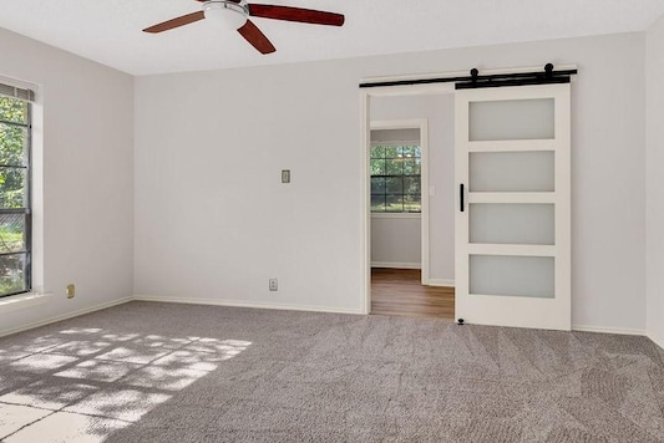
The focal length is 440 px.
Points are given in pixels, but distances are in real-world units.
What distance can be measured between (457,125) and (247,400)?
9.23 feet

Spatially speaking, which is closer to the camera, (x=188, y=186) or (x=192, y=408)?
(x=192, y=408)

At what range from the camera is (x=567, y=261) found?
3.64 m

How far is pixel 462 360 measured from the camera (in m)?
3.05

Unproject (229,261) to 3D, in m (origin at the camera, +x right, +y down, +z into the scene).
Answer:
(-1.06, 0.42, 4.70)

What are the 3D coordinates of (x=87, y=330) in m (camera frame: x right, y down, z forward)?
(-2.06, 0.92, 3.86)

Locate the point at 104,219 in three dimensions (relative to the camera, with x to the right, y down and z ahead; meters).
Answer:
(-2.32, -0.02, 4.62)

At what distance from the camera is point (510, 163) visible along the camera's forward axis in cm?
382

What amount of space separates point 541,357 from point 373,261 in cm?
427

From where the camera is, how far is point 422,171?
231 inches

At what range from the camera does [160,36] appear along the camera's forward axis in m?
3.70

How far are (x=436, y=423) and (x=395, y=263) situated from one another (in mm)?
4922

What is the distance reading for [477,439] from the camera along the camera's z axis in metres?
2.05

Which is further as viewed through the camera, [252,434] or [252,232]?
[252,232]

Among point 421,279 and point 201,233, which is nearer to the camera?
point 201,233

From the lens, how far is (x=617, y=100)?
11.5ft

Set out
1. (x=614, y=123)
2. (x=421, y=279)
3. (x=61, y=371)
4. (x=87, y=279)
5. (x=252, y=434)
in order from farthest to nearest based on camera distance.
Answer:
(x=421, y=279) → (x=87, y=279) → (x=614, y=123) → (x=61, y=371) → (x=252, y=434)

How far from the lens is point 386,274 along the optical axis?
6566 millimetres

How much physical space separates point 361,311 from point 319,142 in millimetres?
1697

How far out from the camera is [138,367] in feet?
9.80

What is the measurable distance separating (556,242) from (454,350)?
4.32 ft

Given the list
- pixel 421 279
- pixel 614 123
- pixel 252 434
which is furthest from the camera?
pixel 421 279

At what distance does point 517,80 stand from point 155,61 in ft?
11.3
